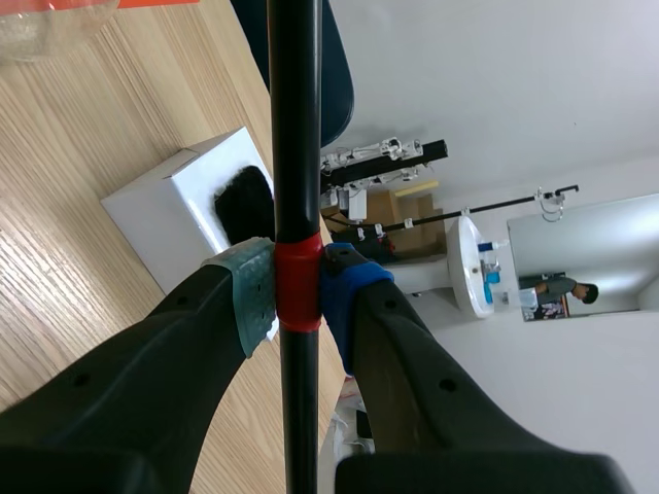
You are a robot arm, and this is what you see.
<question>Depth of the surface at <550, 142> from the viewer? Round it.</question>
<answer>Approximately 2.01 meters</answer>
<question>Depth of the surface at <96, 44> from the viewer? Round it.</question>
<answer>Approximately 0.32 meters</answer>
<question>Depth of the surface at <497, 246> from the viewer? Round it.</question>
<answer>Approximately 2.41 meters</answer>
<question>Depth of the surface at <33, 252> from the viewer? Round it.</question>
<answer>Approximately 0.26 meters</answer>
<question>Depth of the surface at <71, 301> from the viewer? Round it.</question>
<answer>Approximately 0.27 meters</answer>
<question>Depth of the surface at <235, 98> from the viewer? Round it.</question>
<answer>Approximately 0.48 meters</answer>
